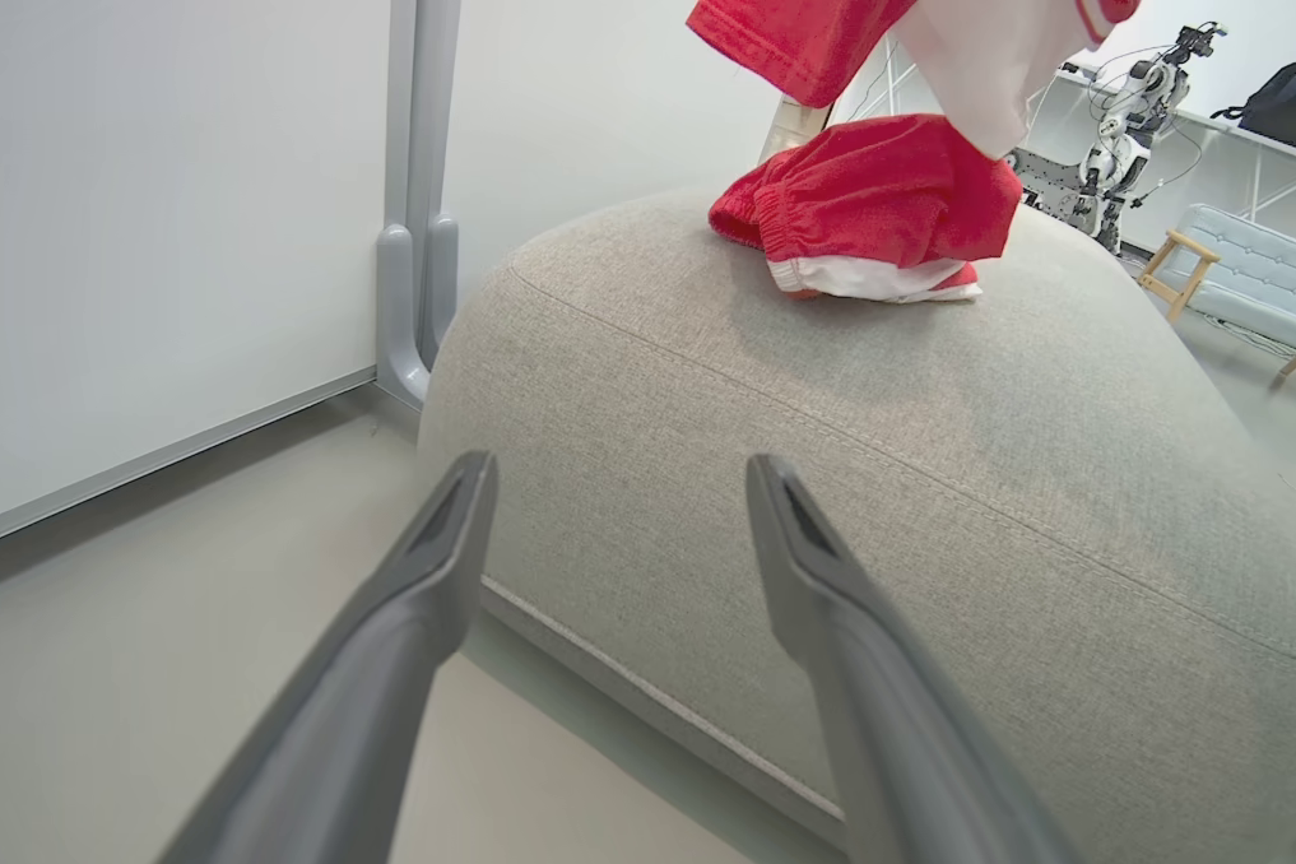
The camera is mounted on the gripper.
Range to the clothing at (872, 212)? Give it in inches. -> 13.1 in
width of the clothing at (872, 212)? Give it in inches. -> 3.8 in
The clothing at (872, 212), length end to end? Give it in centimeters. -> 17.2 cm
